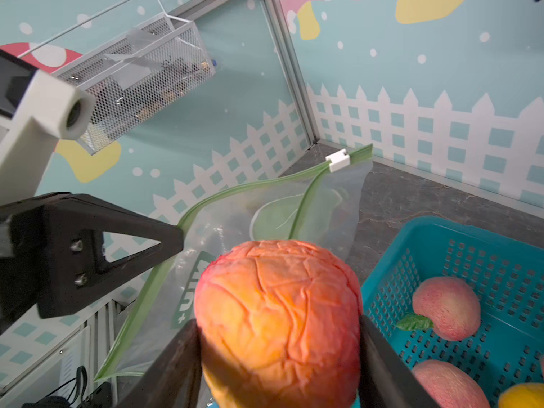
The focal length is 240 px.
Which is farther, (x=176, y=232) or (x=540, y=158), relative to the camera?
(x=540, y=158)

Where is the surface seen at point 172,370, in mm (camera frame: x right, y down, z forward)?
(-27, 42, 66)

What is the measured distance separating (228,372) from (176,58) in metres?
0.445

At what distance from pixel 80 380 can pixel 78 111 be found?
540 millimetres

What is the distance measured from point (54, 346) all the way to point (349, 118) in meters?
0.914

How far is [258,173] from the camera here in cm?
75.4

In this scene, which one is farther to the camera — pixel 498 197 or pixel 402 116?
pixel 402 116

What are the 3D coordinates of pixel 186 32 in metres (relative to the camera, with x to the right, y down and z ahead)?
(-0.137, -0.256, 0.388)

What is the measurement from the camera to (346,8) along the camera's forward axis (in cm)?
46.0

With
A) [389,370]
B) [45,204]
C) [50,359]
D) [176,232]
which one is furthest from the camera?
[50,359]

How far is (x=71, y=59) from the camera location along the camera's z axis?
0.442 meters

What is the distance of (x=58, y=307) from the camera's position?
0.153 m

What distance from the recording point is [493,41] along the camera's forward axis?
32.6cm

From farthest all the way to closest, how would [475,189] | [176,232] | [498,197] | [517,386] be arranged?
[475,189], [498,197], [517,386], [176,232]

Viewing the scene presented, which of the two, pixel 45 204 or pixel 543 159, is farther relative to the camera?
pixel 543 159

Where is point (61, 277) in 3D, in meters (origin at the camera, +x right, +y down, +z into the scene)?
(-0.129, 0.042, 0.151)

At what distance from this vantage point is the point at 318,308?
0.255 ft

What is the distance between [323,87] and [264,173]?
0.286 metres

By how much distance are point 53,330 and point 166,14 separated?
71.5cm

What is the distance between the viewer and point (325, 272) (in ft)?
0.282

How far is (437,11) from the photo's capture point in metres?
0.354

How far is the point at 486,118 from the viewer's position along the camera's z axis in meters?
0.387
